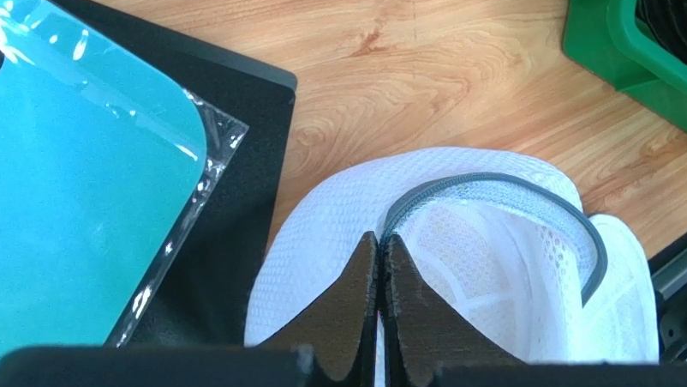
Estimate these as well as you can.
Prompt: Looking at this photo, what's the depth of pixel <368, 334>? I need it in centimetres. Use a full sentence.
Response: The range from the camera to pixel <368, 334> is 8.4 cm.

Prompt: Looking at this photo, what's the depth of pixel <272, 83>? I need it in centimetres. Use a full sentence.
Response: The range from the camera to pixel <272, 83> is 26.4 cm.

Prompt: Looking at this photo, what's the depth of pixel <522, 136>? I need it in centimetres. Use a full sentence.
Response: The range from the camera to pixel <522, 136> is 34.6 cm.

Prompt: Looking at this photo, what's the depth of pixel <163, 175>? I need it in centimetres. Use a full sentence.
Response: The range from the camera to pixel <163, 175> is 24.1 cm.

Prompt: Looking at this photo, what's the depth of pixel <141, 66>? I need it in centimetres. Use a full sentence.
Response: The range from the camera to pixel <141, 66> is 24.1 cm.

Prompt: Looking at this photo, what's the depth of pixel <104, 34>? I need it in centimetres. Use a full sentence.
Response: The range from the camera to pixel <104, 34> is 23.7 cm.

